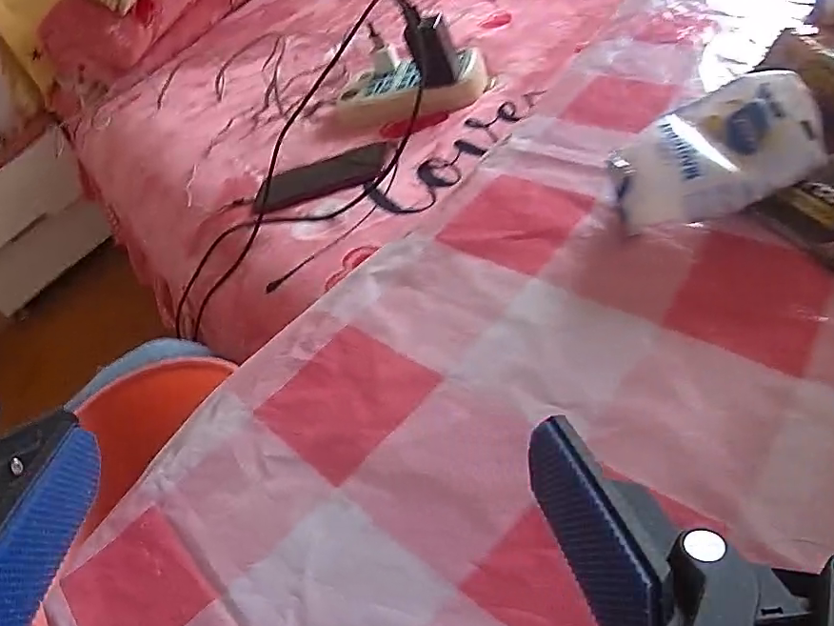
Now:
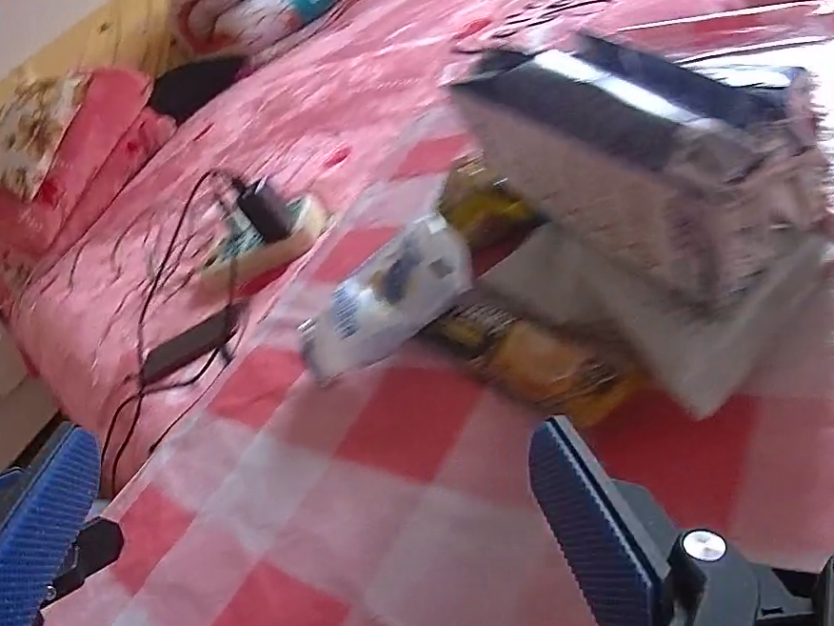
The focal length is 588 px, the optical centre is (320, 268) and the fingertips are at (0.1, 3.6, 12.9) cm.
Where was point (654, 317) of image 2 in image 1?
out of view
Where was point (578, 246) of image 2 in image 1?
out of view
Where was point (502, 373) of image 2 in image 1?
out of view
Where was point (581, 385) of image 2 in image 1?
out of view
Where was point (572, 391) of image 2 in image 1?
out of view
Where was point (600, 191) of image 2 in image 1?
out of view
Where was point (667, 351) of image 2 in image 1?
out of view
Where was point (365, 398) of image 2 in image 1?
[688, 261]
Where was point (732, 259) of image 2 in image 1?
out of view
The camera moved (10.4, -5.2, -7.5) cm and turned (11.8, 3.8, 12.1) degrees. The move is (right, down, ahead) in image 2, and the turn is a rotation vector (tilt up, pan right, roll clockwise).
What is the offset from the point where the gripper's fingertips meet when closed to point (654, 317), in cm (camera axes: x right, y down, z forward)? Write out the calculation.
In image 1: out of view, so can't triangulate
Depth ≈ 17.2 cm
Right of the camera ≈ 11.1 cm
Down from the camera ≈ 1.6 cm
Offset = (right, down, depth) - fingertips = (11.1, 1.6, 17.2) - (0.1, 3.6, 12.9) = (11.0, -2.0, 4.3) cm
Would closing now pinch that exact spot? no
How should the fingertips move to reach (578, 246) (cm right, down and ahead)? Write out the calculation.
In image 1: out of view, so can't triangulate
Depth ≈ 21.0 cm
Right of the camera ≈ 9.9 cm
Down from the camera ≈ -0.8 cm
Offset = (right, down, depth) - fingertips = (9.9, -0.8, 21.0) - (0.1, 3.6, 12.9) = (9.8, -4.4, 8.1) cm
Would closing now pinch that exact spot? no
